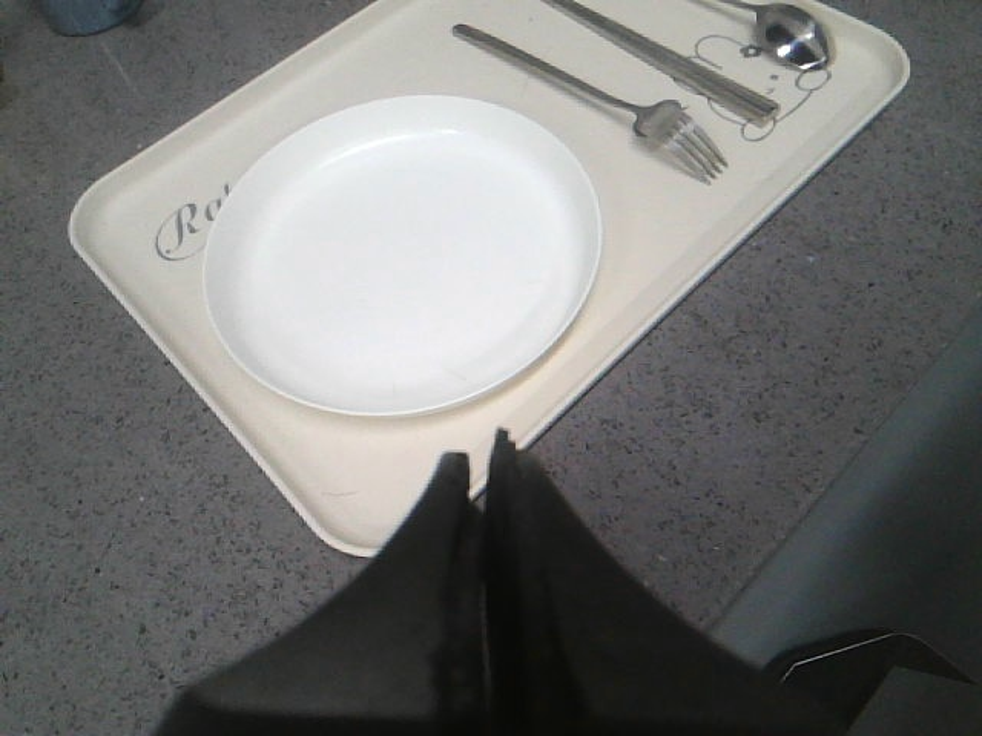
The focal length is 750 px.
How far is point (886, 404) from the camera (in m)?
0.304
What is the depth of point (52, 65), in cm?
48.2
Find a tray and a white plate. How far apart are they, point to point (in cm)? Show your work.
Tray: at (353, 474), depth ≈ 30.9 cm
White plate: at (404, 253), depth ≈ 36.8 cm
Gap across the image ≈ 9.8 cm
Depth gap = 36.8 - 30.9 = 5.9 cm
Total distance = sqrt(gap across the image^2 + depth gap^2) = sqrt(9.8^2 + 5.9^2) = 11.4 cm
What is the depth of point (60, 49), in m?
0.491
